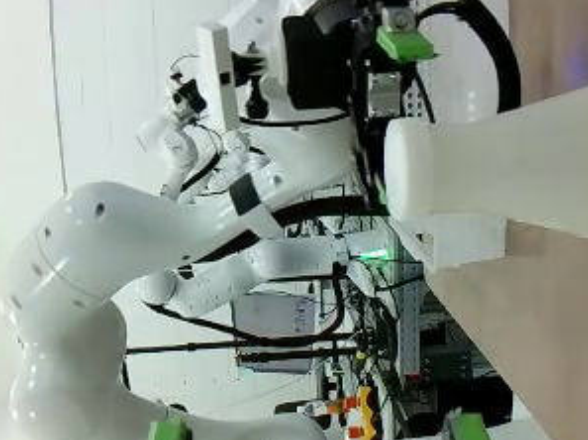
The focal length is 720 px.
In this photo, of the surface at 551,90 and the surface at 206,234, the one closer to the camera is the surface at 551,90.
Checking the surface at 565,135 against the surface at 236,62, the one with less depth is the surface at 565,135.
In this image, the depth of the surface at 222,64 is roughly 47cm.
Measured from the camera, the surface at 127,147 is 423cm away.
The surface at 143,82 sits 416cm from the camera.
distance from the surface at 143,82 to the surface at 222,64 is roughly 385cm
